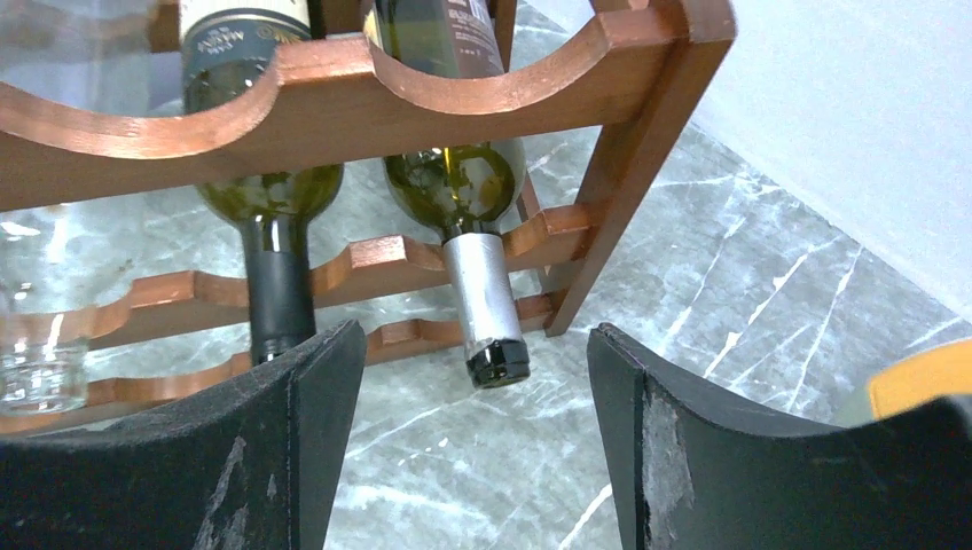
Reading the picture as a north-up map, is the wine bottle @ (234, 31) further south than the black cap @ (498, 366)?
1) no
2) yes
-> 1
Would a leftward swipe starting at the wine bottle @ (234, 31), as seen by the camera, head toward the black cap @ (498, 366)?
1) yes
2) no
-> 2
